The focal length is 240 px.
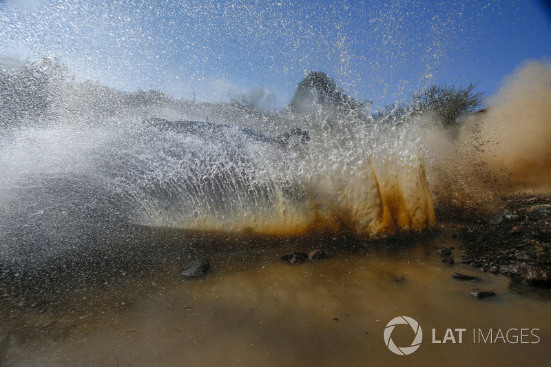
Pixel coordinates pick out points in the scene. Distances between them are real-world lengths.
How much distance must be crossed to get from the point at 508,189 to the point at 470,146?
5.53ft

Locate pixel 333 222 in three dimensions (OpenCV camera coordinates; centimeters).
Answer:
(71, 48, 298)

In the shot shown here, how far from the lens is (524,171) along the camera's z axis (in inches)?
207

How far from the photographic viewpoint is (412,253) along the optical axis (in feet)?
8.87

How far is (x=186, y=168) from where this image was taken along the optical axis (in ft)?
10.8

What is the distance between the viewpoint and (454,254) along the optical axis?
2699mm

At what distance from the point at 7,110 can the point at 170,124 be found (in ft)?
8.87

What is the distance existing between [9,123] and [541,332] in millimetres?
6471

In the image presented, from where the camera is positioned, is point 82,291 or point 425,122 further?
point 425,122

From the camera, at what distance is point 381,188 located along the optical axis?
309 cm

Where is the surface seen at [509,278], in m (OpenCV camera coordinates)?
(2.05, 0.83, 2.15)

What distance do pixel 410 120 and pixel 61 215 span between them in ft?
15.2

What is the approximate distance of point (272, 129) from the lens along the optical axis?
208 inches

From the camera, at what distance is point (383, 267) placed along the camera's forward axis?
2.39 metres

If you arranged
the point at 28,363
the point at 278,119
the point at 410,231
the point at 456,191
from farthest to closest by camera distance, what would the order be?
the point at 278,119
the point at 456,191
the point at 410,231
the point at 28,363

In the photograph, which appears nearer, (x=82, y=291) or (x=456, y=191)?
(x=82, y=291)

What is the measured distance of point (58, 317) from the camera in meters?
1.72

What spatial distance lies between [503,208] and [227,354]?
4388mm

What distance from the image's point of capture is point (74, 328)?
1.60m

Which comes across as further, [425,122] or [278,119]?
[425,122]

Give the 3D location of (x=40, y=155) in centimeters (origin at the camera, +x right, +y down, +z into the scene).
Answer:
(-334, -40, 348)

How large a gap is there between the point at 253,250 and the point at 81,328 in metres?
1.61

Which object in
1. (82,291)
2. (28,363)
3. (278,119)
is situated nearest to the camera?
(28,363)
